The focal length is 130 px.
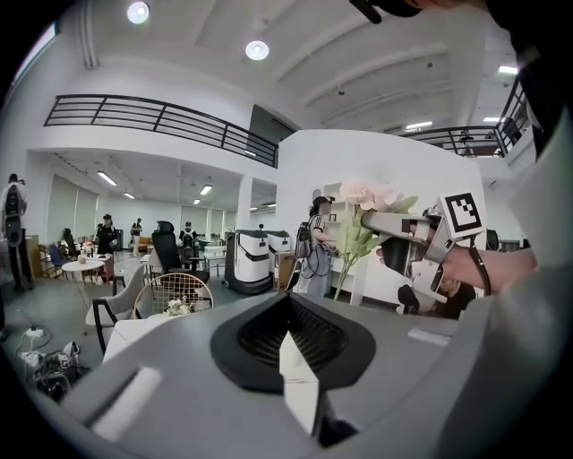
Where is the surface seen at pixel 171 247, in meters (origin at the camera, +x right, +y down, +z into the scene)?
(-1.494, 0.275, 1.442)

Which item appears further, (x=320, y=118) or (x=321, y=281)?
(x=320, y=118)

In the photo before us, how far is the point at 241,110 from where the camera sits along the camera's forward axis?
304.6 cm

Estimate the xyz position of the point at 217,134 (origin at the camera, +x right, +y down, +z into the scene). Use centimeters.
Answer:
(-160.7, -216.2, 258.4)

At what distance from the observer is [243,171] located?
2.972 meters

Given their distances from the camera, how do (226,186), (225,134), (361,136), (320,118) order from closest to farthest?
(361,136)
(225,134)
(226,186)
(320,118)

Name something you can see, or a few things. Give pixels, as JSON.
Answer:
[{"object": "flowers", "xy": [365, 199]}]

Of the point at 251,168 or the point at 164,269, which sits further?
the point at 251,168

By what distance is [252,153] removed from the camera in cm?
343.5

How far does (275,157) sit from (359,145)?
2.469 metres

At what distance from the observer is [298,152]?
10.145 feet

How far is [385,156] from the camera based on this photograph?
1.737 metres

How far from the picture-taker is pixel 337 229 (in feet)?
7.250

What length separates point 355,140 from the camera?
82.03 inches

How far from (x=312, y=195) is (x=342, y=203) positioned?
22.04 inches

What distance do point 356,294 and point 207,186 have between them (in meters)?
4.379

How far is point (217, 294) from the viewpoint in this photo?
196.0cm

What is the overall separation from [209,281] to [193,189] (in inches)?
137.06
